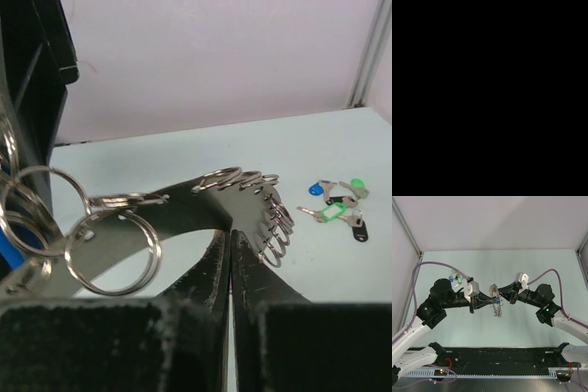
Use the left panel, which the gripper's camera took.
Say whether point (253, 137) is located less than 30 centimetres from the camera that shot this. no
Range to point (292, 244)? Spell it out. fifty centimetres
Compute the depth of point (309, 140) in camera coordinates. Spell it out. sixty-nine centimetres
